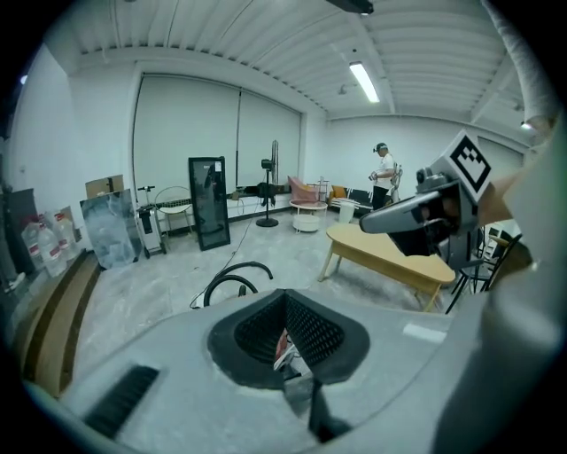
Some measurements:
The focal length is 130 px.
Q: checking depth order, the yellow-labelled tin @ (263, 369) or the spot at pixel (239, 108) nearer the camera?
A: no yellow-labelled tin in view
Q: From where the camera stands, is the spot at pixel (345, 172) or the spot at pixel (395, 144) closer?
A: the spot at pixel (395, 144)
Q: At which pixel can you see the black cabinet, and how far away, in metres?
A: (208, 203), 1.4 metres
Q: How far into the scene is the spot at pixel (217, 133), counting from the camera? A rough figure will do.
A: approximately 2.0 metres
